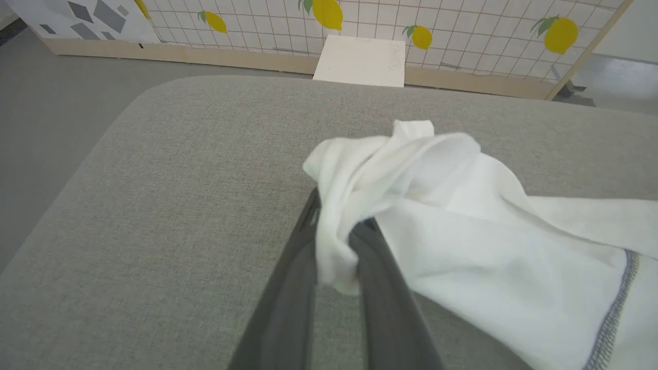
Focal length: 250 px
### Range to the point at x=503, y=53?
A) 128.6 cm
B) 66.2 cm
B

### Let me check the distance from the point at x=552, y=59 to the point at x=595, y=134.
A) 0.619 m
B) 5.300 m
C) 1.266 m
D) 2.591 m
A

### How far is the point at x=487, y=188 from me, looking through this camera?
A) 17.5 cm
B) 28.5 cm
A

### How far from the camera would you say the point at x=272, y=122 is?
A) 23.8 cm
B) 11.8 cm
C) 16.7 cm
A

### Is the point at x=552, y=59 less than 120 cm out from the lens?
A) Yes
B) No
A

